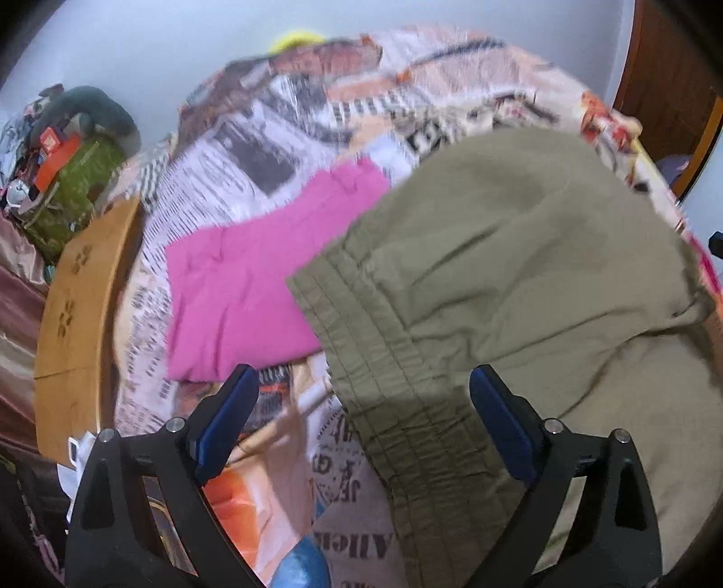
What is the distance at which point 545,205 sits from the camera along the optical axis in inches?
5.66

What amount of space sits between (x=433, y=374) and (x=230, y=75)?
57.9cm

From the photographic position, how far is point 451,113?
27.2 centimetres

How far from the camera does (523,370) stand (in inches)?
4.77

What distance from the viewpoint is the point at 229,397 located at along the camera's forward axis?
0.08 m

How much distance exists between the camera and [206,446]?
6.1 cm

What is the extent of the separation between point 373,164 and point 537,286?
20.2cm

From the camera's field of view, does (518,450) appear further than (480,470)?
No

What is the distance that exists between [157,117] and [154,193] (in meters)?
0.85

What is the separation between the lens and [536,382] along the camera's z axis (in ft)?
0.38

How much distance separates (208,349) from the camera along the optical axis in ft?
0.66

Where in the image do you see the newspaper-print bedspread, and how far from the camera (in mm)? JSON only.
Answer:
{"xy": [280, 149], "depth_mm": 344}

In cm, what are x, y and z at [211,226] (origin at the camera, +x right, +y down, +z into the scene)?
(-17.3, -7.3, 27.6)

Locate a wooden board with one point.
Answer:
[77,326]

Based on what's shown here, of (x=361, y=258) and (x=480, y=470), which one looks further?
(x=361, y=258)

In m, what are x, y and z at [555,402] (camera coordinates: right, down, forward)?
(0.097, 0.056, 0.108)

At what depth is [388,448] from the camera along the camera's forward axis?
132 mm

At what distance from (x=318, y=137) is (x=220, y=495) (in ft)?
1.41

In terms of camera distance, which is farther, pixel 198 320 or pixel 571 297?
pixel 198 320
